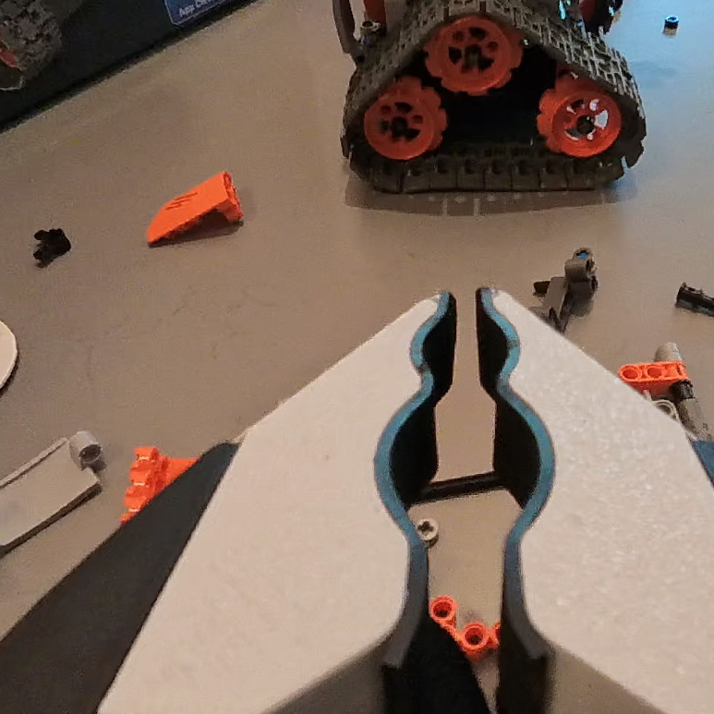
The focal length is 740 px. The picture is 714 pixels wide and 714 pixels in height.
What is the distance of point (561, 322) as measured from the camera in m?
0.26

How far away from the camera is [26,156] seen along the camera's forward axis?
0.39m

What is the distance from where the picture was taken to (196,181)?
358mm

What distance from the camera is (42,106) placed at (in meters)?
0.42

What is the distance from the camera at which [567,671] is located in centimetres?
6.5

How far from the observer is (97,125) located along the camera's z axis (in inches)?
15.78

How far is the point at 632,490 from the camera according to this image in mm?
83

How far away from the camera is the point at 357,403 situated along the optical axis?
0.338 feet

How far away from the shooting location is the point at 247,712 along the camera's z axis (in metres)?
0.07
